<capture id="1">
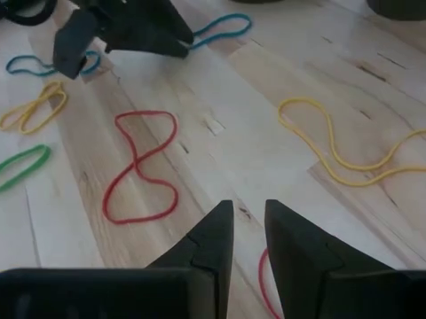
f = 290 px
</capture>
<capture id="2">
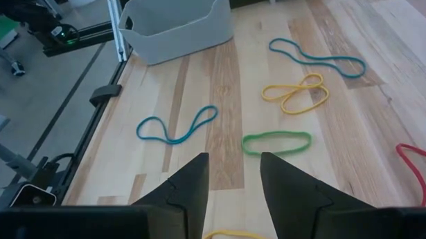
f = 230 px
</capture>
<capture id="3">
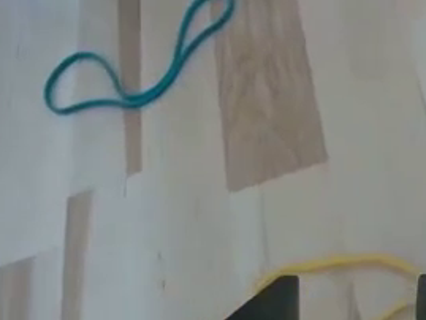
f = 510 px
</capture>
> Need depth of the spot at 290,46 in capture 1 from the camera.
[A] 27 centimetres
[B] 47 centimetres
A
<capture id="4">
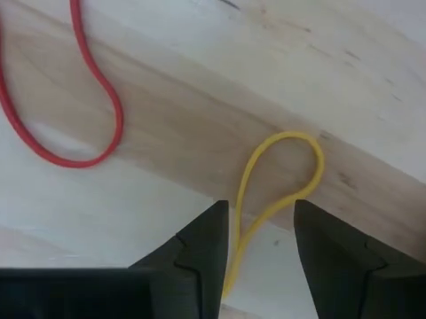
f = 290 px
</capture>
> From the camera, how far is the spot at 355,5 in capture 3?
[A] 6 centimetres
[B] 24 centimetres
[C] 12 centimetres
B
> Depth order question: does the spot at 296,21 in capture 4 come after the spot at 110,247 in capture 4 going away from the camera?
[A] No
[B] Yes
A
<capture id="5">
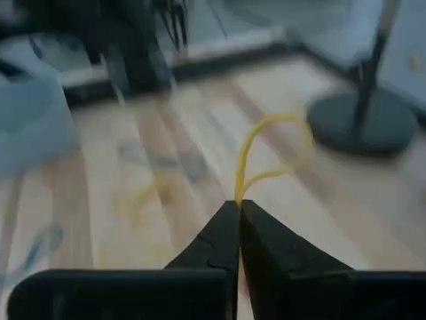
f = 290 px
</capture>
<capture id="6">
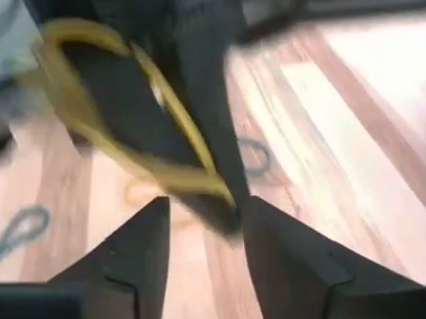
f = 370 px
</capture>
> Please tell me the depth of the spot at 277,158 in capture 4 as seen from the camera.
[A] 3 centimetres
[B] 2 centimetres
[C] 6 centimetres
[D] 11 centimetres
D
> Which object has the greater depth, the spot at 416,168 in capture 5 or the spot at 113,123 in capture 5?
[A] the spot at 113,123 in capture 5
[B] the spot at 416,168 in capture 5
A
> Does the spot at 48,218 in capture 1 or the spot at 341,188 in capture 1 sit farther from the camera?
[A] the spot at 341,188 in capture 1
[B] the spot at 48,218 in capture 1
B
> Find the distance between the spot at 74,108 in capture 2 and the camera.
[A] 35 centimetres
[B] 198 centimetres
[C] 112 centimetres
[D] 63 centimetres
B
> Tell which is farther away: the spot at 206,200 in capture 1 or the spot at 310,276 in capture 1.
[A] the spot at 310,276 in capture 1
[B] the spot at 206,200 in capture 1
B
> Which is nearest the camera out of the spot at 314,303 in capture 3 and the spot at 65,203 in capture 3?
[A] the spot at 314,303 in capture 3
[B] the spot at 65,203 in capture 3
A
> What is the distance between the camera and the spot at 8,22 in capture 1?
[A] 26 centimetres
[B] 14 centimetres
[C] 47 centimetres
C
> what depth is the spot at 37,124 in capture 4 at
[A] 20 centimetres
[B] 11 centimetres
B
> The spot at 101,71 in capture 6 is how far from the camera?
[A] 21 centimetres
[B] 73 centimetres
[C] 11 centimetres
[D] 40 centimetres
C
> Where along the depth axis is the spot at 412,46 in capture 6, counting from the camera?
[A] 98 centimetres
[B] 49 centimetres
B
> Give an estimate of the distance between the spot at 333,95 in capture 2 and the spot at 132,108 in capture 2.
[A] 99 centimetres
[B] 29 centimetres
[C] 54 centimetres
B
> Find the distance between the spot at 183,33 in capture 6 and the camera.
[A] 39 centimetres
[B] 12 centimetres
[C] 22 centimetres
B
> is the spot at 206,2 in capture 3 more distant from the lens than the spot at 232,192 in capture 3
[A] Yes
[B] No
A
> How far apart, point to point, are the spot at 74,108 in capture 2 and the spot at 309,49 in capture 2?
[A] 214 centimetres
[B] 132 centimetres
A
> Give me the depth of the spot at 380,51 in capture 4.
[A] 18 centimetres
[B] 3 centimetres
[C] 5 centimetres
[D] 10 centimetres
D
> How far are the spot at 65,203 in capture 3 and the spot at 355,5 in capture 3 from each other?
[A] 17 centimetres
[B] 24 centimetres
A
